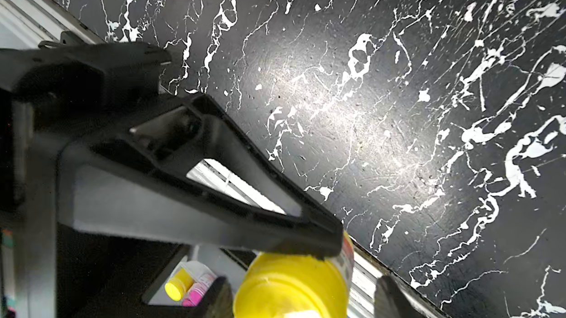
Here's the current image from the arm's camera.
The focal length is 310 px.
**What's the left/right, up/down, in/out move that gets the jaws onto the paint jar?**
0.013 m to the right, then 0.002 m up, then 0.012 m forward

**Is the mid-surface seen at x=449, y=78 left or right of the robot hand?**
right

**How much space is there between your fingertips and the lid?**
0.010 m

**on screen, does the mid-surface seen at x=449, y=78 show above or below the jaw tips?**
above

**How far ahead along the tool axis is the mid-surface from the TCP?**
0.202 m

